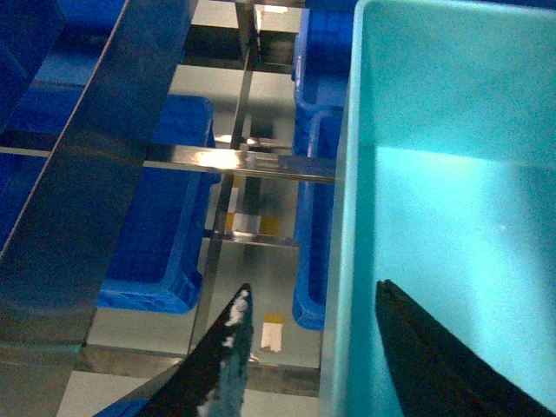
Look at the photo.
* **depth gap point (369,158) vs point (433,27) (inches):** 3
* **range point (369,158) to point (174,286) (inches):** 12
* **point (211,233)/point (174,286) farther from lens:** point (211,233)
* **farther object (point (462,150) | point (69,134)):** point (462,150)
* **point (69,134) to point (433,27) dist (inches):** 8
* **distance camera to point (56,146) (inches):** 7
